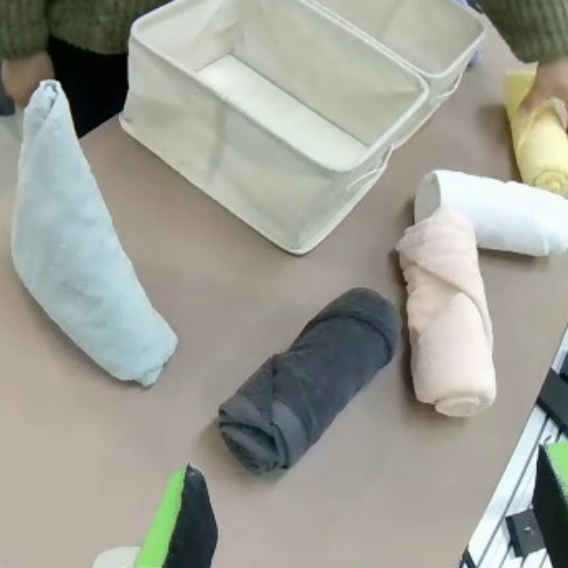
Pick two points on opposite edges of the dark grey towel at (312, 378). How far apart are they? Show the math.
Physical span ≈ 6.9 cm
Edge pixels: (286, 352), (342, 408)
Apparent span = √((342 - 286)² + (408 - 352)²) = 79 px
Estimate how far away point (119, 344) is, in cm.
49.5
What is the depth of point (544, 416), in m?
0.831
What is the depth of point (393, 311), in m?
0.567
